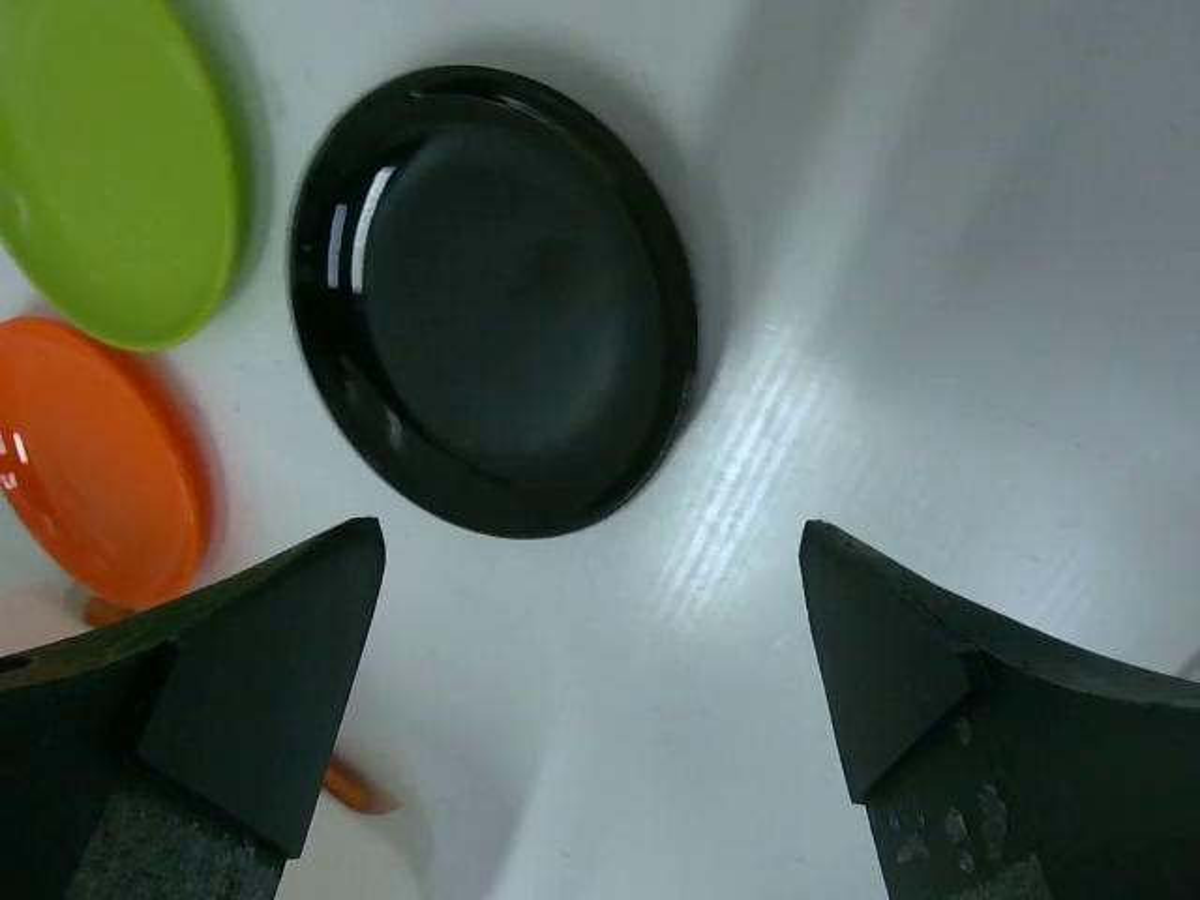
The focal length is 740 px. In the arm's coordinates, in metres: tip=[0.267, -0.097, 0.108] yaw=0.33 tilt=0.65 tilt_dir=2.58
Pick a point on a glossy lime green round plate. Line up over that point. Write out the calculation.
Glossy lime green round plate: pixel (119, 167)
Spot straight below the gripper: (728, 406)
Offset right in the image ≈ -0.244 m
Offset up in the image ≈ 0.068 m
Image right, in the arm's axes = (cos(yaw), sin(yaw)) = (cos(0.33), sin(0.33)) = (0.946, 0.324)
Image up, in the arm's axes = (-sin(yaw), cos(yaw)) = (-0.324, 0.946)
Move = offset right * image right + offset up * image up = -0.244 * (0.946, 0.324) + 0.068 * (-0.324, 0.946) = (-0.253, -0.015) m
Goal = tip + move = (0.267, -0.097) + (-0.253, -0.015) = (0.014, -0.112) m
Length of the move = sqrt((-0.253)^2 + (-0.015)^2) = 0.253 m
Lined up before moving (within 0.02 m)? 0.253 >= 0.02, so no
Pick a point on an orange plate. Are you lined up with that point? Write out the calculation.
Orange plate: pixel (102, 469)
Spot straight below the gripper: (728, 406)
Offset right in the image ≈ -0.314 m
Offset up in the image ≈ -0.073 m
Image right, in the arm's axes = (cos(yaw), sin(yaw)) = (cos(0.33), sin(0.33)) = (0.946, 0.324)
Image up, in the arm's axes = (-sin(yaw), cos(yaw)) = (-0.324, 0.946)
Move = offset right * image right + offset up * image up = -0.314 * (0.946, 0.324) + (-0.073) * (-0.324, 0.946) = (-0.273, -0.171) m
Goal = tip + move = (0.267, -0.097) + (-0.273, -0.171) = (-0.006, -0.268) m
Length of the move = sqrt((-0.273)^2 + (-0.171)^2) = 0.322 m
Lined up (within 0.02 m)? 0.322 >= 0.02, so no
